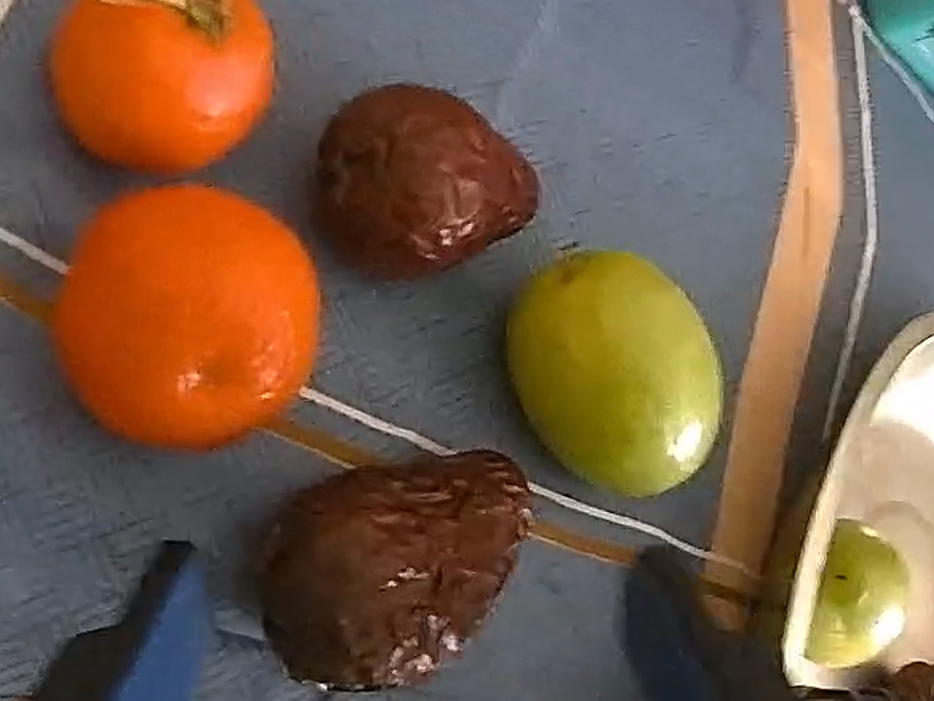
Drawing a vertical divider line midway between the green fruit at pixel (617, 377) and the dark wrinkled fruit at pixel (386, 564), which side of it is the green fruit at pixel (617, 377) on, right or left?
right

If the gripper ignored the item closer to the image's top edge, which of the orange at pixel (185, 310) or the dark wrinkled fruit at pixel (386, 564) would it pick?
the dark wrinkled fruit

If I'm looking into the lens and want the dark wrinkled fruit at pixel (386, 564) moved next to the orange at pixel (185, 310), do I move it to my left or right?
right

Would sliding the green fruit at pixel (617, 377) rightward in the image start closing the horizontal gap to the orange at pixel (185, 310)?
no

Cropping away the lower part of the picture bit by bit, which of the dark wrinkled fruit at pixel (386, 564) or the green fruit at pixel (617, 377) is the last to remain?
the green fruit

